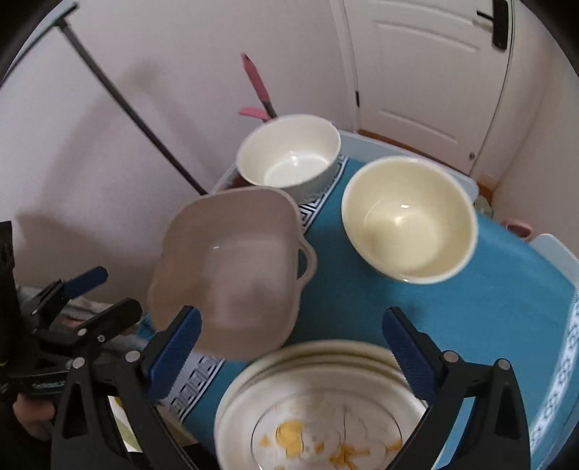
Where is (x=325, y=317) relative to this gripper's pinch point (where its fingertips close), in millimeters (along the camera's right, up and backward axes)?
(34, -29, -63)

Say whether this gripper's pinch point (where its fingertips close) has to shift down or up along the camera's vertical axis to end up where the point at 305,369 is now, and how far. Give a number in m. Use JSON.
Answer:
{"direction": "down", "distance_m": 0.054}

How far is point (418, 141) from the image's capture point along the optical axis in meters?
1.060

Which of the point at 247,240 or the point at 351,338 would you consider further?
the point at 247,240

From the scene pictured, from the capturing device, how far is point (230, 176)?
0.286 meters

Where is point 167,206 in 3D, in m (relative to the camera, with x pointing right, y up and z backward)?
(-0.351, 0.113, -0.587)

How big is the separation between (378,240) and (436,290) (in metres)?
0.077

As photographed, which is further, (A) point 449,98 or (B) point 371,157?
(A) point 449,98

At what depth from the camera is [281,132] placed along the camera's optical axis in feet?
0.853

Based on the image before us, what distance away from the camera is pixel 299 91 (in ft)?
2.559

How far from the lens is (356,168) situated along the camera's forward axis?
0.807ft

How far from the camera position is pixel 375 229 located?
20.1 centimetres

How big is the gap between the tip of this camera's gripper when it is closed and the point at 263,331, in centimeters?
8.1

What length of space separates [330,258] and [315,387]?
4.72 inches

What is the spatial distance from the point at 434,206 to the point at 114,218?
665 mm

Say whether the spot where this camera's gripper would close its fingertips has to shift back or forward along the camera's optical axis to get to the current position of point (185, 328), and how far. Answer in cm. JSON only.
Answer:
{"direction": "back", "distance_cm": 4.2}

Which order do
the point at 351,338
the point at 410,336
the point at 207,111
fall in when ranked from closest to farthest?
the point at 410,336
the point at 351,338
the point at 207,111

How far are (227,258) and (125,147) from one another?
444mm

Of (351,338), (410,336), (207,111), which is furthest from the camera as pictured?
(207,111)

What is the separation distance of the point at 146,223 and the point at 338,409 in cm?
63.7

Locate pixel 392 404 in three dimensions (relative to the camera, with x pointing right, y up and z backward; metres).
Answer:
(0.080, -0.120, -0.124)

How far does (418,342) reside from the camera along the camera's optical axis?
75 mm

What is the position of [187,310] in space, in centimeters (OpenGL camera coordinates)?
(-4.6, -3.1, -9.5)

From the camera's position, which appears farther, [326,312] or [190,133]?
[190,133]

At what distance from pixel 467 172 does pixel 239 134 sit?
1264 millimetres

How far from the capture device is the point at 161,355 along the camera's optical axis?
68 millimetres

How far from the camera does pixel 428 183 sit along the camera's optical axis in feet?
0.573
